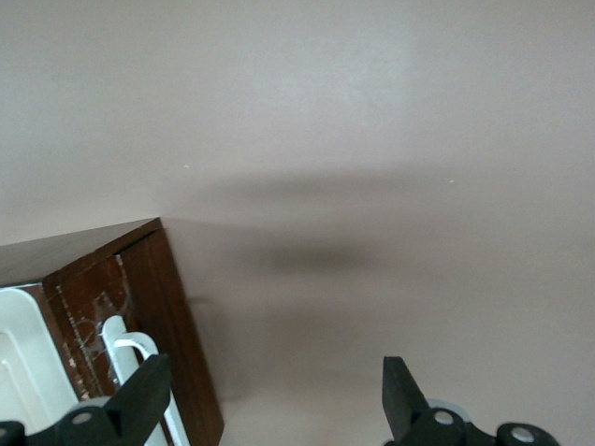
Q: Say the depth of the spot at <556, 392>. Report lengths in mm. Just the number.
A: 508
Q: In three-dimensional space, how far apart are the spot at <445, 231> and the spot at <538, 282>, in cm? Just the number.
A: 14.3
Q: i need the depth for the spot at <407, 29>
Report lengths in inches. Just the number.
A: 15.9
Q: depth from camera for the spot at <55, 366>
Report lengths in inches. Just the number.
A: 11.7
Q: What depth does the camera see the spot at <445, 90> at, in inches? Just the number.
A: 16.4
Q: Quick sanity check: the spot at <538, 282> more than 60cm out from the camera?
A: No.
